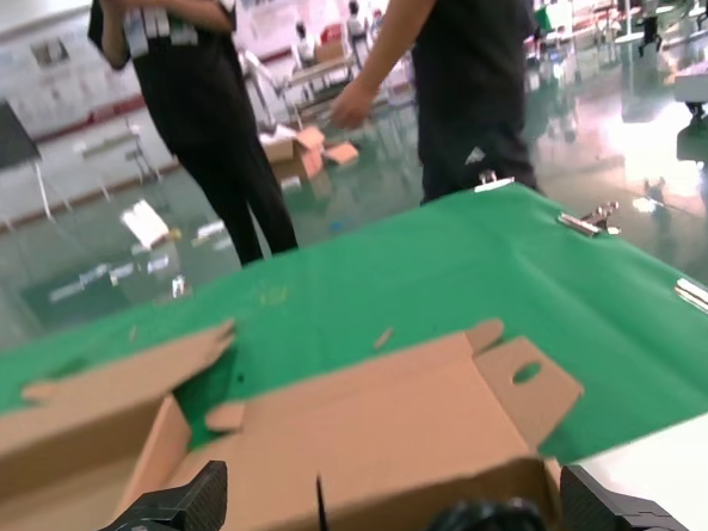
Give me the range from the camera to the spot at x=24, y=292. The range from the camera to the spot at x=24, y=292 is 3869 millimetres.
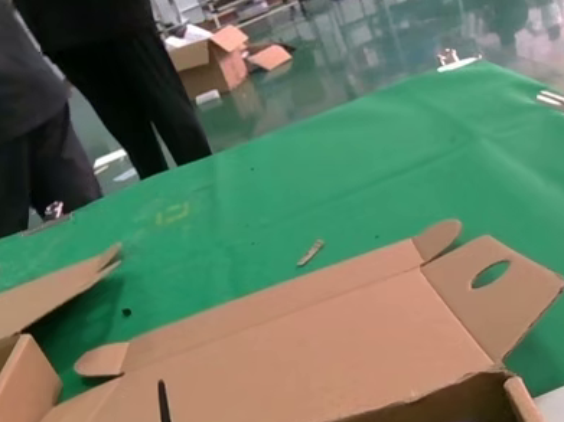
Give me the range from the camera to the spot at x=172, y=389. The range from the camera to the spot at x=172, y=389 is 348 millimetres.
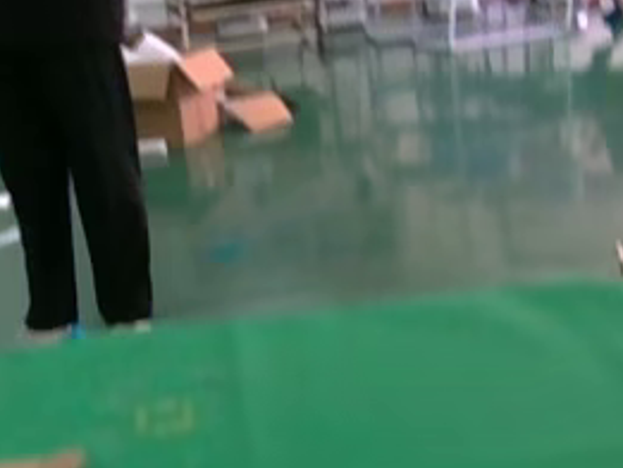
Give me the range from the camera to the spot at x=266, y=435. The range from the camera to the spot at x=266, y=435 is 614 millimetres.
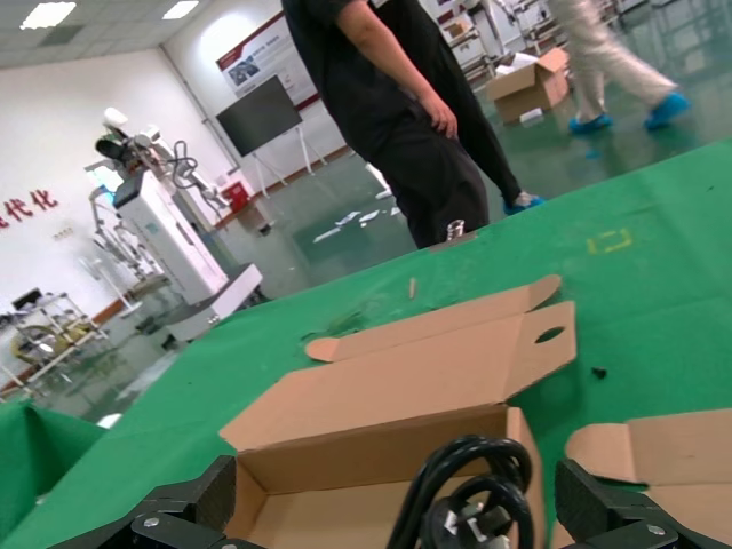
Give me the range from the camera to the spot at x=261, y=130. The range from the camera to the spot at x=261, y=130 is 6563 millimetres.
